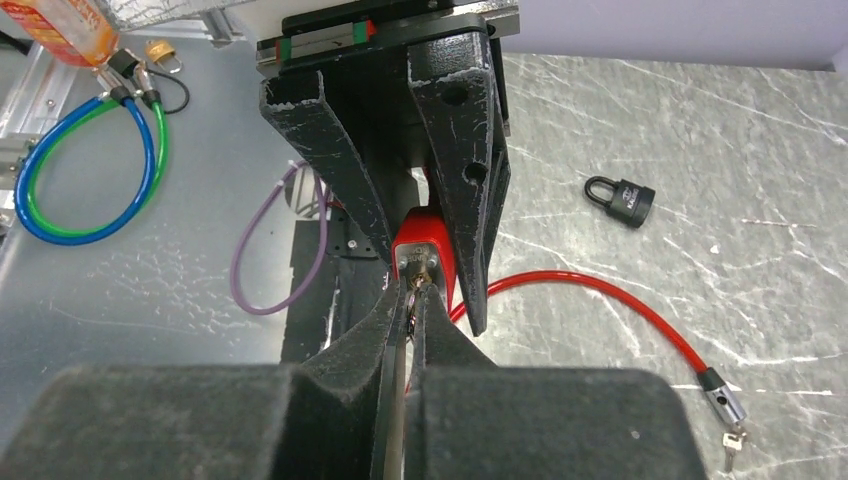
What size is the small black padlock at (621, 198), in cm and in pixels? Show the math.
Physical span ≈ 9.0 cm
Edge pixels: (587, 181), (648, 211)
Span in pixels = √((648 - 587)² + (211 - 181)²) = 68 px
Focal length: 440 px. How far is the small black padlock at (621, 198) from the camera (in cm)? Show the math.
Distance = focal length × physical span / span in pixels = 440 × 9.0 / 68 = 58.2 cm
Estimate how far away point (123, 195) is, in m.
0.587
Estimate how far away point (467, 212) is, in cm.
15.4
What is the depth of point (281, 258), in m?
0.561
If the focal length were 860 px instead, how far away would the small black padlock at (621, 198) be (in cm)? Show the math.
Distance = focal length × physical span / span in pixels = 860 × 9.0 / 68 = 113.8 cm
